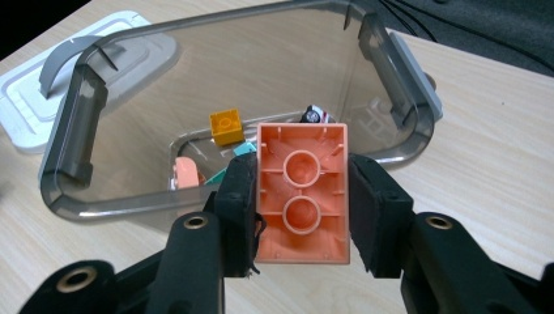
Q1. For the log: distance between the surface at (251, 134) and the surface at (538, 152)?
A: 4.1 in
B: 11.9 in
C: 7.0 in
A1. B

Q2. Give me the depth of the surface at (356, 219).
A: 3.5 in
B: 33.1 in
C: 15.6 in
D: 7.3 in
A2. A

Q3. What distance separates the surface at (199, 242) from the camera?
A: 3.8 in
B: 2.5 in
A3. B

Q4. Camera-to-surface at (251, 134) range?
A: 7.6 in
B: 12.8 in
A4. B

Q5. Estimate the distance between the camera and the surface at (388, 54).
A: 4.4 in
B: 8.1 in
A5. B

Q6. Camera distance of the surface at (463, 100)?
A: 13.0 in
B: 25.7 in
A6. A

